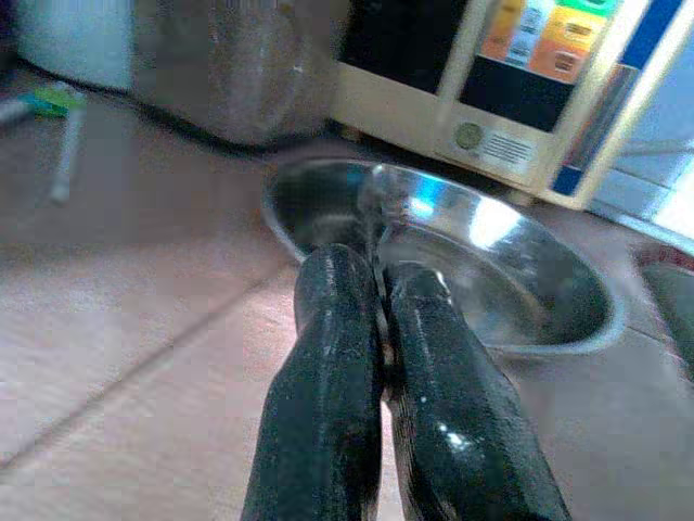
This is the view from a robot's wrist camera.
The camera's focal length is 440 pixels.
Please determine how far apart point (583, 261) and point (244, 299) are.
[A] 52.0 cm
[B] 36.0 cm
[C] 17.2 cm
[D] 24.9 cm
C
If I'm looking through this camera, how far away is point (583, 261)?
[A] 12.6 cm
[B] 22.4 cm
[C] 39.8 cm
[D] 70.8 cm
B
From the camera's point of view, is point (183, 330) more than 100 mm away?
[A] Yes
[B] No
A
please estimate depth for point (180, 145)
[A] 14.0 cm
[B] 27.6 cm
B
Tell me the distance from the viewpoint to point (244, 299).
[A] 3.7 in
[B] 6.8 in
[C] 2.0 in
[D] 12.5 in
B
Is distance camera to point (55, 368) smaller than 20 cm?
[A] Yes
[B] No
A
